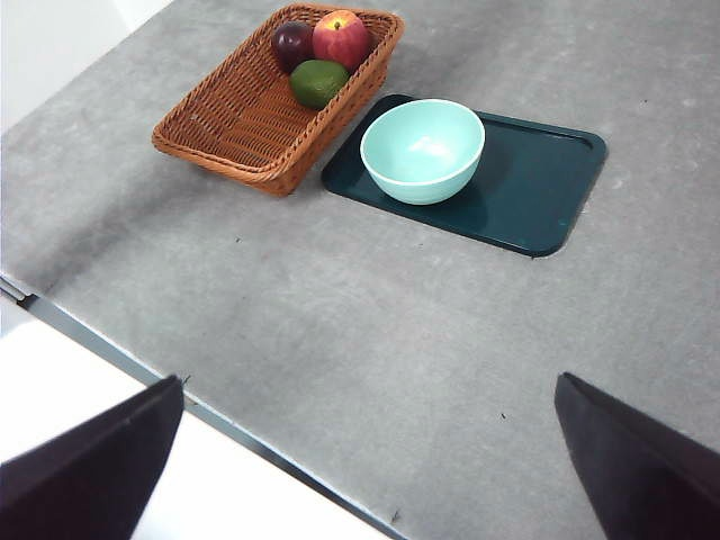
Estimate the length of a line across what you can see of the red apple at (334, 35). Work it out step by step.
Actual size ≈ 6.8 cm
Edge pixels: (315, 27), (368, 49)
Size in pixels = sqrt((368 - 315)^2 + (49 - 27)^2) = 57 px
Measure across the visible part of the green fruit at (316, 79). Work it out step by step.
Actual size ≈ 6.1 cm
Edge pixels: (297, 101), (333, 62)
Size in pixels = sqrt((333 - 297)^2 + (101 - 62)^2) = 53 px
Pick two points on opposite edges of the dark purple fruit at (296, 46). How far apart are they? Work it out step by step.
Actual size ≈ 5.1 cm
Edge pixels: (272, 47), (312, 46)
Size in pixels = sqrt((312 - 272)^2 + (47 - 46)^2) = 40 px
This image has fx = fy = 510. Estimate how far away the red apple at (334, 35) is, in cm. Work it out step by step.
Depth = focal length * actual size / size in pixels = 510 * 6.8 / 57 = 60.8 cm
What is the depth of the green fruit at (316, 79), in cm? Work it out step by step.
Depth = focal length * actual size / size in pixels = 510 * 6.1 / 53 = 58.7 cm
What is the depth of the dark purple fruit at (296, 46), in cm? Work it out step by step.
Depth = focal length * actual size / size in pixels = 510 * 5.1 / 40 = 65.0 cm
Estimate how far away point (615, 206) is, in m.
0.473
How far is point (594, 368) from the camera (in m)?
0.391
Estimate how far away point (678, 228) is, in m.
0.447
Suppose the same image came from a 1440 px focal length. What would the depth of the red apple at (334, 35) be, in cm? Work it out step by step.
Depth = focal length * actual size / size in pixels = 1440 * 6.8 / 57 = 171.8 cm
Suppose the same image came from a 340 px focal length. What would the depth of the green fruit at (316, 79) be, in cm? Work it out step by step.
Depth = focal length * actual size / size in pixels = 340 * 6.1 / 53 = 39.1 cm
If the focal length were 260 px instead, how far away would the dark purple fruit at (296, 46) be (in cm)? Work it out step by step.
Depth = focal length * actual size / size in pixels = 260 * 5.1 / 40 = 33.1 cm
